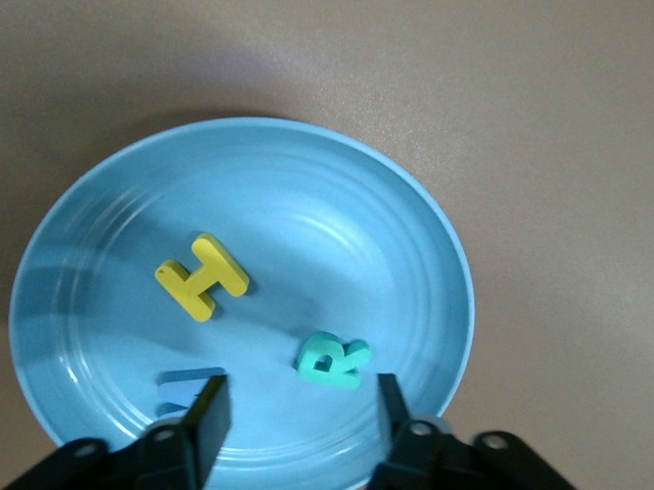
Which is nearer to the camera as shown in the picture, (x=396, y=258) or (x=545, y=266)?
(x=396, y=258)

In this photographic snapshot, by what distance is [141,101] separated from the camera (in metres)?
0.155

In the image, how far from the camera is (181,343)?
0.186m

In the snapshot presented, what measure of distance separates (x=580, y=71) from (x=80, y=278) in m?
0.239

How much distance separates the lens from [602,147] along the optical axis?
193 millimetres

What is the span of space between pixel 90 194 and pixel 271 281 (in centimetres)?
8.1

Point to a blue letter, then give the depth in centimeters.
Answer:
[184,386], 19.0 centimeters

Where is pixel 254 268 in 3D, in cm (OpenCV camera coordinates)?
(-3.4, 1.0, 18.0)

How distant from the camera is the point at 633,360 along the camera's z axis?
0.241 meters

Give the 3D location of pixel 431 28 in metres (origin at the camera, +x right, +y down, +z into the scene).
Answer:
(0.043, -0.091, 0.164)

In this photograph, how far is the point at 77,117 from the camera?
0.153 m

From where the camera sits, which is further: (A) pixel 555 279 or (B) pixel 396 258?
(A) pixel 555 279

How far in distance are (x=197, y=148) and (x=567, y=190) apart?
0.581 ft

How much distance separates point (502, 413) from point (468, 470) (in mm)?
158

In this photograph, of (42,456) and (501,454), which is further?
(42,456)

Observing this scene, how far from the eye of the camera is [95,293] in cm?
17.0

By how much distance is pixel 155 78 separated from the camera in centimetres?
15.3

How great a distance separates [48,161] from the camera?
0.512ft
